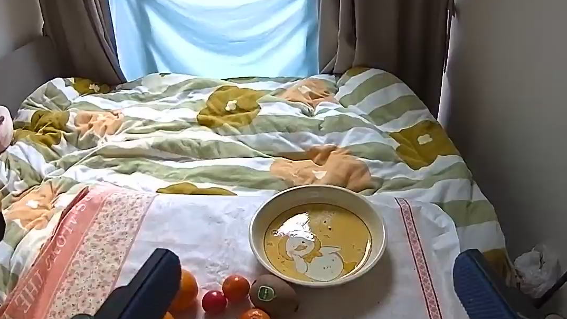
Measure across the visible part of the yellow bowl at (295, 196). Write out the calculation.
Physical size ≈ 19.9 cm
Opposite edges: (249, 236), (386, 236)
Size in pixels = 386 - 249 = 137 px
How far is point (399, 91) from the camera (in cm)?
120.1
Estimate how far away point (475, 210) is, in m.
0.731
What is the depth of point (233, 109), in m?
1.142
